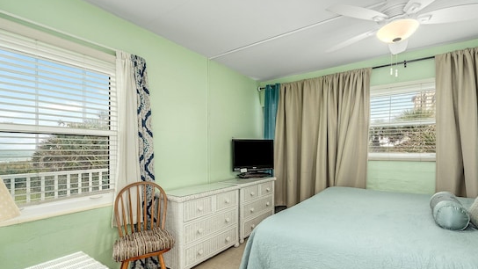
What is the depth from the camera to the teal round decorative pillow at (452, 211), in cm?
146.4
